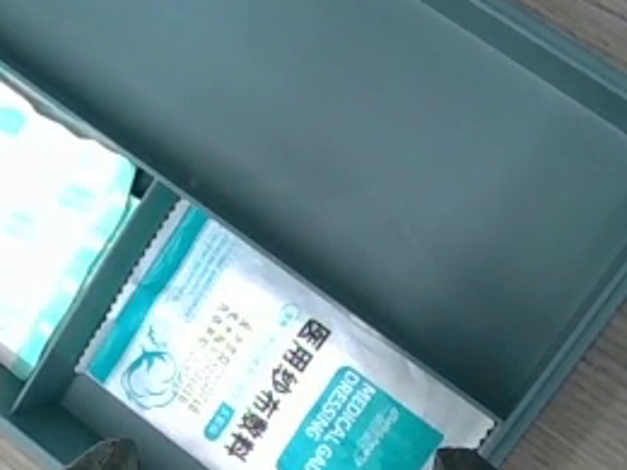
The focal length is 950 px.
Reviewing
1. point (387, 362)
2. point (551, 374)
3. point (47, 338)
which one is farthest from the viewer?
point (47, 338)

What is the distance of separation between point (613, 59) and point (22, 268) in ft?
0.539

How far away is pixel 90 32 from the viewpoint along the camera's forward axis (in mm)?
270

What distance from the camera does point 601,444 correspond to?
0.771 ft

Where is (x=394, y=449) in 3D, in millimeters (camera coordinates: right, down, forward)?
(20, 54, 233)

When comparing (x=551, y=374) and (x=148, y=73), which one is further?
(x=148, y=73)

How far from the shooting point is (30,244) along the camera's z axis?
0.858 ft

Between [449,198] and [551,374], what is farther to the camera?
[449,198]

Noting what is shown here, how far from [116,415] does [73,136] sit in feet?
0.254

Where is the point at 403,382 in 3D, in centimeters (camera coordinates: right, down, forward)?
(2.2, 3.7, 23.4)

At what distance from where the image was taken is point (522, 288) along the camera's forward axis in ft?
0.788

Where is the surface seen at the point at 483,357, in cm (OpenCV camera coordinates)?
(4.3, 3.2, 24.0)

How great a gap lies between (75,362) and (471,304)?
0.109 meters

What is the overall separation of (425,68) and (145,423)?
0.120 metres

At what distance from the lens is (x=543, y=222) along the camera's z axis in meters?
0.240

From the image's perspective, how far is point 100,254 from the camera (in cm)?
25.7

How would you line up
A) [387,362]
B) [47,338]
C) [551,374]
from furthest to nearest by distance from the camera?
1. [47,338]
2. [387,362]
3. [551,374]

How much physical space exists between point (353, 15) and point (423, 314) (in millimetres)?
79

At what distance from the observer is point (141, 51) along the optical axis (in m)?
0.267

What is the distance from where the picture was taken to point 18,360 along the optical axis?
263mm

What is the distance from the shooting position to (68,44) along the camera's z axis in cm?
27.1
